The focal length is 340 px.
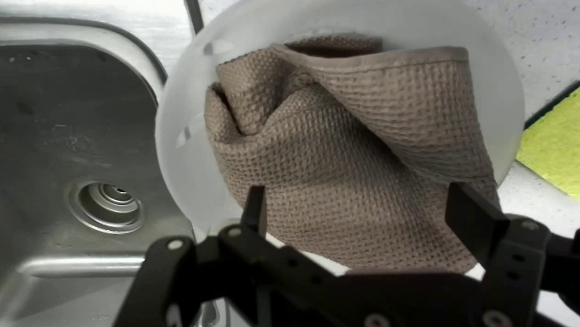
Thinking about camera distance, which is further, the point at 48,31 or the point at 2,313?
the point at 2,313

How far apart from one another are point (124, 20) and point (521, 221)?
0.825 feet

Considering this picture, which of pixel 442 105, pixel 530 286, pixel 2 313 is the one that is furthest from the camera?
pixel 2 313

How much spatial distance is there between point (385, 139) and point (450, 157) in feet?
0.12

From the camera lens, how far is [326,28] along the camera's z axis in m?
0.21

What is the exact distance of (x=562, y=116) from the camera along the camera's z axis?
10.13 inches

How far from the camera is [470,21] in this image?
0.21m

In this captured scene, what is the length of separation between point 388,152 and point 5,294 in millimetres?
721

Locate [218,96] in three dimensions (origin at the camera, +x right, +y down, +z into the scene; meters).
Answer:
(-0.048, -0.044, 0.225)

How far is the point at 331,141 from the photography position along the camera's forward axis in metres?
0.21

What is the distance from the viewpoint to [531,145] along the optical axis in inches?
10.81

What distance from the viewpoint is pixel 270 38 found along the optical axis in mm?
211

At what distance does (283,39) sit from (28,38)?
175 mm

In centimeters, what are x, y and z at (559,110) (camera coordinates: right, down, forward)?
(20.6, -4.0, 25.5)

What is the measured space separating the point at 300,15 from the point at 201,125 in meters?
0.10

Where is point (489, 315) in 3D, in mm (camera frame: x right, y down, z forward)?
(41, 31, 70)

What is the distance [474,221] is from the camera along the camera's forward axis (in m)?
0.13

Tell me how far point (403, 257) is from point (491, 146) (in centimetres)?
9.0

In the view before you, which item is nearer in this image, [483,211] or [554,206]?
[483,211]

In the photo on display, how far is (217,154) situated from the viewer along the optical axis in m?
0.23

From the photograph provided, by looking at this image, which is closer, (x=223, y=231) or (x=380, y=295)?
(x=380, y=295)

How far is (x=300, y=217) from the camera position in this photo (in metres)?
0.23

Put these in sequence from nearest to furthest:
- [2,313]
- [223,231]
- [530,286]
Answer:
[530,286], [223,231], [2,313]
